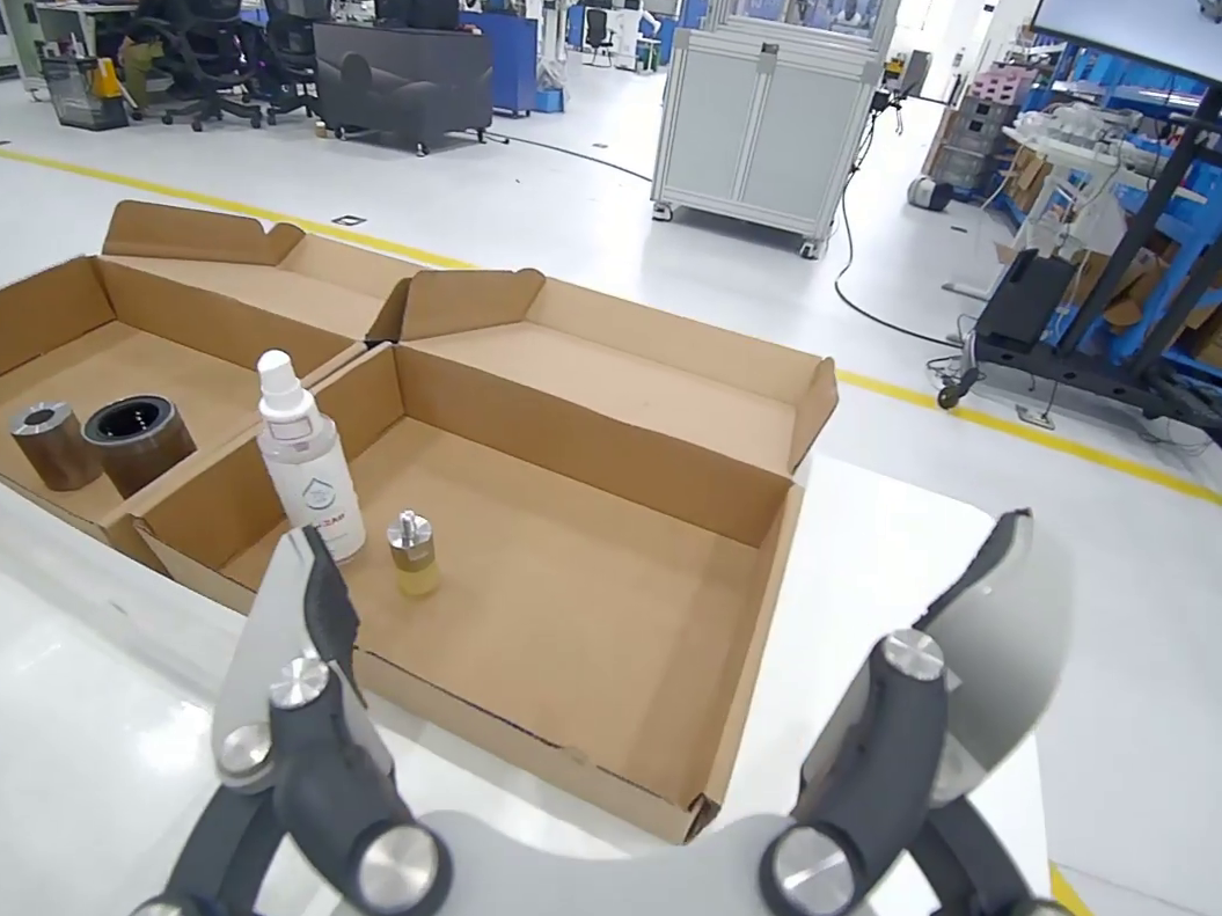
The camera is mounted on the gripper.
- width across the white spray bottle (millimetres): 40
- range to the white spray bottle (millimetres): 298
- the white spray bottle at pixel (302,469) ↔ the small metal cylinder at pixel (45,445) distance (millimetres): 209
